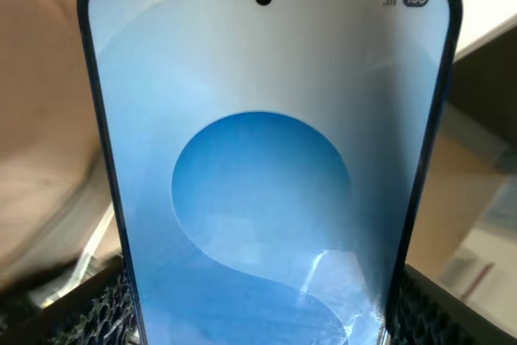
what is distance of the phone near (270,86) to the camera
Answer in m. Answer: The estimated depth of the phone from the camera is 0.074 m.
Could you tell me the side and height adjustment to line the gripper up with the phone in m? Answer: The planar move that aligns the end effector with the phone is 0.002 m to the right and 0.056 m up.
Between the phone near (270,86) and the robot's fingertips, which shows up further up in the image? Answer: The phone near (270,86) is further up in the image.
